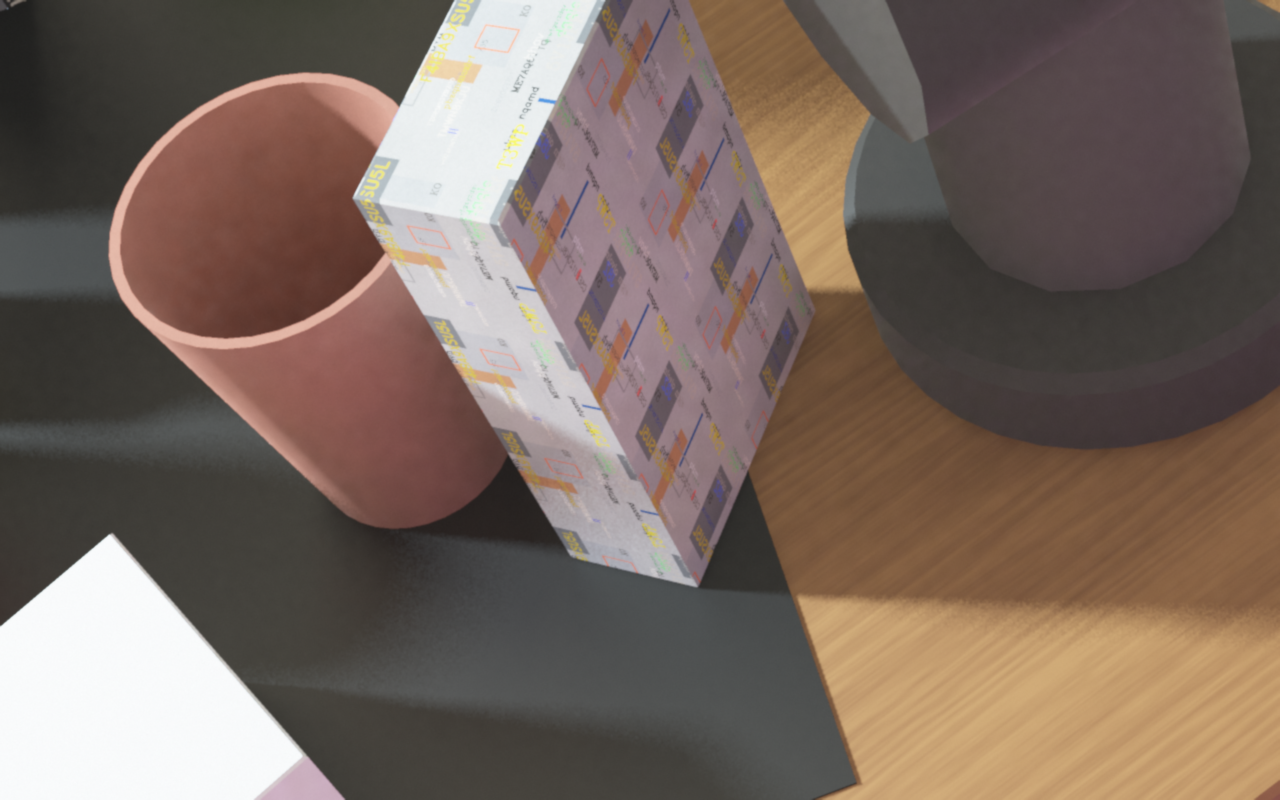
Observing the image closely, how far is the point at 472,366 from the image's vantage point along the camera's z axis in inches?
27.47

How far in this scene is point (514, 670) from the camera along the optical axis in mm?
766

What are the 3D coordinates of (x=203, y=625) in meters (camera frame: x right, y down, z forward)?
(-0.123, 0.063, 0.803)

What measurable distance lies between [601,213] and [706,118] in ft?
0.18

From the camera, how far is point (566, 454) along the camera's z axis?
28.40 inches

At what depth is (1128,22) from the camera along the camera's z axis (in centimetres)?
65.7

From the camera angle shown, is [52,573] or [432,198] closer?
[432,198]

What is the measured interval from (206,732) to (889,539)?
7.51 inches

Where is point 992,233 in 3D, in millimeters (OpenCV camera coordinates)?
(91, -43, 734)

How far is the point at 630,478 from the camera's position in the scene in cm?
71.9

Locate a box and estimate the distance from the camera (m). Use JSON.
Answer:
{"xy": [596, 264], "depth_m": 0.674}

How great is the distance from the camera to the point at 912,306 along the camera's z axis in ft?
2.47

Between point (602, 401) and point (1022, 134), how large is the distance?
0.12 metres

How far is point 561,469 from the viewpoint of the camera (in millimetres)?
731

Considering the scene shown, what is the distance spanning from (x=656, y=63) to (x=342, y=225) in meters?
0.14

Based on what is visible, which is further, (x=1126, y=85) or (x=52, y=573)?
(x=52, y=573)

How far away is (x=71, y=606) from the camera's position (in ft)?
2.33
